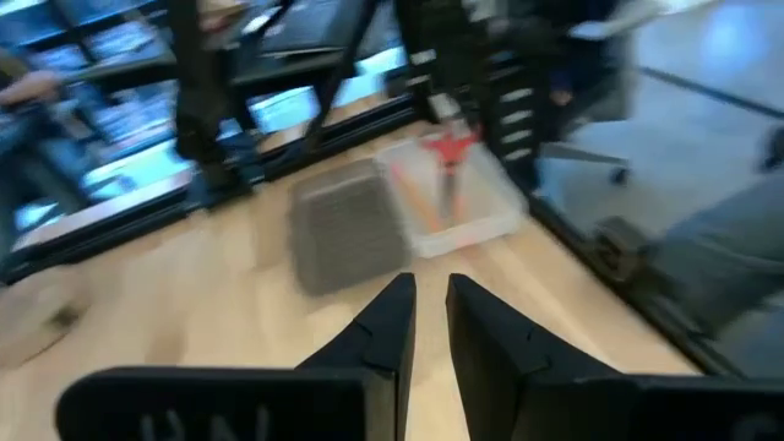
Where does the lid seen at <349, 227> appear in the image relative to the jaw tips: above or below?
above
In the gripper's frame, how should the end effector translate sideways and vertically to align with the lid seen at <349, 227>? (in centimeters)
left by 7.2, then down by 12.8
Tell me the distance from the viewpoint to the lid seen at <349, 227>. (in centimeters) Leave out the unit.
52.7
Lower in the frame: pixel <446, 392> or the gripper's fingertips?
pixel <446, 392>
